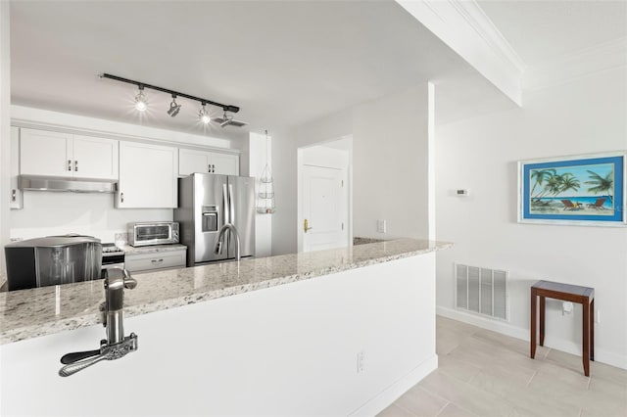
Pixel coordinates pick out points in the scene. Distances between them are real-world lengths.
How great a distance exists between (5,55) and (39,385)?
1.49 meters

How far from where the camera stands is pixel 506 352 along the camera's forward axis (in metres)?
2.72

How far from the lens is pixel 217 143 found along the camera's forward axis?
4.46 metres

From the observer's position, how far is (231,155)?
429 cm

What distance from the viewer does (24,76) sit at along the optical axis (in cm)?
238

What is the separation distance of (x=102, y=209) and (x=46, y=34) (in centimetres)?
230

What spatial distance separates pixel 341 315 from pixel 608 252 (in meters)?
2.49

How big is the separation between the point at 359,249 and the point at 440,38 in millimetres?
1372

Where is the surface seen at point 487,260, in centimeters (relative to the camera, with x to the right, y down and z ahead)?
(189, 57, 325)

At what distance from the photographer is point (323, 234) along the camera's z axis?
15.4 feet

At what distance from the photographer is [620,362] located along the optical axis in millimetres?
2457

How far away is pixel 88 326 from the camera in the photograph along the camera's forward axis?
0.85 metres

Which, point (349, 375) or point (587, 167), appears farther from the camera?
point (587, 167)

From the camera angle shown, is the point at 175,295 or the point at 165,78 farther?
the point at 165,78

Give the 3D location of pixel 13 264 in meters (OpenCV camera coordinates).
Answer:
(-0.93, 0.18, 0.93)

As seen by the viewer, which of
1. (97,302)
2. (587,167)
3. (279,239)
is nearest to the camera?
(97,302)

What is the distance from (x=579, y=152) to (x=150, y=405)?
11.6 feet

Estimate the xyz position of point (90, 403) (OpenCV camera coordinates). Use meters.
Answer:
(-0.67, 0.59, 0.90)

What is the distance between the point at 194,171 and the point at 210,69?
1.99 m

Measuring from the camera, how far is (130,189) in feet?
11.5

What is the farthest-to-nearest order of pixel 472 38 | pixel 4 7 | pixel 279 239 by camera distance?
pixel 279 239, pixel 472 38, pixel 4 7

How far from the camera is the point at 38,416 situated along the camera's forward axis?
0.81 meters

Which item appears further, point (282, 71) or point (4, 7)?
point (282, 71)
